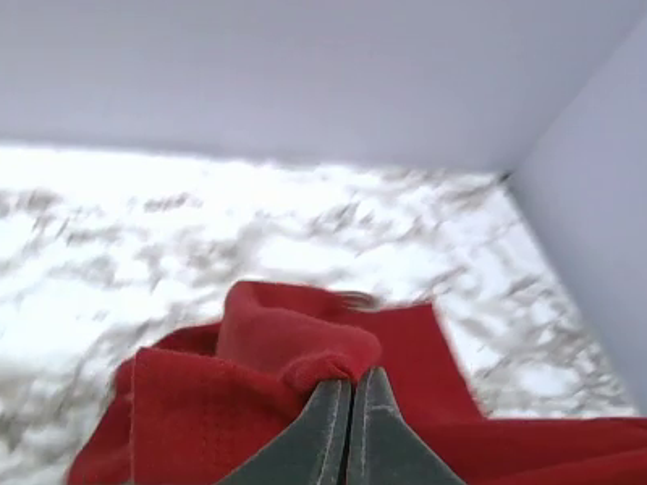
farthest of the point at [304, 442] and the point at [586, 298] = the point at [586, 298]
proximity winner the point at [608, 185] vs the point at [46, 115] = the point at [46, 115]
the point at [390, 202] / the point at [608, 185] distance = 0.337 metres
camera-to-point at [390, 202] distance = 0.909 metres
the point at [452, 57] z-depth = 0.828 metres
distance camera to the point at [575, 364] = 0.843 metres
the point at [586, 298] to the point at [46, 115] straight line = 0.781 metres
